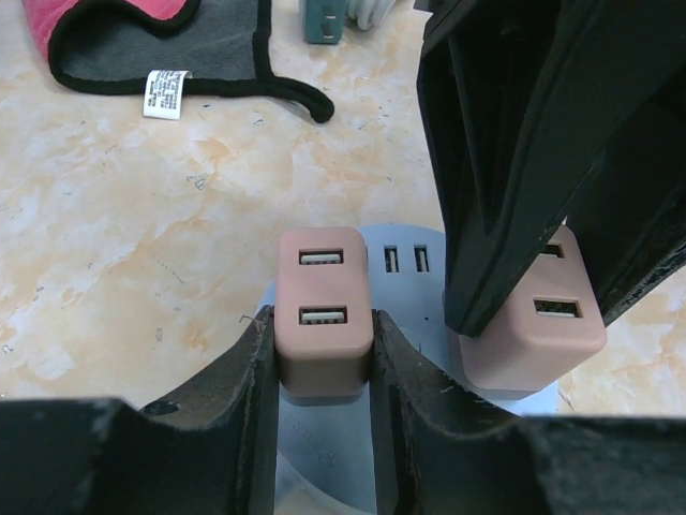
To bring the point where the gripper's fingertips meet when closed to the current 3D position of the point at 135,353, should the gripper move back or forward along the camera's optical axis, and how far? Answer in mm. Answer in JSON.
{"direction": "forward", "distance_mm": 35}

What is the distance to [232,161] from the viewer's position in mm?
250

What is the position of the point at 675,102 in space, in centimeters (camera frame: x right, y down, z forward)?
(6.9, -3.2, 9.7)

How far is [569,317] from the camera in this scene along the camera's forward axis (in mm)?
118

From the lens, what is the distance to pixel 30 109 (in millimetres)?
255

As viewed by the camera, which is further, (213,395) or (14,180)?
(14,180)

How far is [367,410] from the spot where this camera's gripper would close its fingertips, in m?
0.035

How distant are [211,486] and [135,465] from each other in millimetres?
23

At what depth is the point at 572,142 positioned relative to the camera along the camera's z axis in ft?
0.275

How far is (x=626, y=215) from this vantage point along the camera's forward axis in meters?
0.112

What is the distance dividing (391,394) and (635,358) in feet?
0.579

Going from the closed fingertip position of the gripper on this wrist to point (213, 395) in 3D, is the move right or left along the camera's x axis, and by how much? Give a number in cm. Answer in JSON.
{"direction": "left", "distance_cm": 1.7}

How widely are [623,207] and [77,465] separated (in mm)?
121

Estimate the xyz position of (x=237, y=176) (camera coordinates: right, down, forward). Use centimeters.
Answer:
(-5.6, -4.3, 24.4)

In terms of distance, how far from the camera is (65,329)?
0.609ft

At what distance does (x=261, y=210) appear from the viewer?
23.3cm

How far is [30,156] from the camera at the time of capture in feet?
0.774

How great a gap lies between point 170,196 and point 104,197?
0.032 m

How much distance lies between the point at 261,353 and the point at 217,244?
4.98 inches

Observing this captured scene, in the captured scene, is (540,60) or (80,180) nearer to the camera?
(540,60)

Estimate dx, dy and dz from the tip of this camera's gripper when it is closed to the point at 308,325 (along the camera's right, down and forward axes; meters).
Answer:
(-0.003, -0.002, -0.032)

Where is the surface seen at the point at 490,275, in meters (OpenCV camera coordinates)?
(0.036, 0.004, 0.113)

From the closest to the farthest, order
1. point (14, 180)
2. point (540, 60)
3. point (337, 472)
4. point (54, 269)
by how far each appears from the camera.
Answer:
point (540, 60) < point (337, 472) < point (54, 269) < point (14, 180)

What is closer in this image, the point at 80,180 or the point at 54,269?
the point at 54,269

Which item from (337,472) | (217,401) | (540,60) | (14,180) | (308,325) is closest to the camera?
(217,401)

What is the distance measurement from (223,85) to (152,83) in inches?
1.59

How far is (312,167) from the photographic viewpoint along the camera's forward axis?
0.835 ft
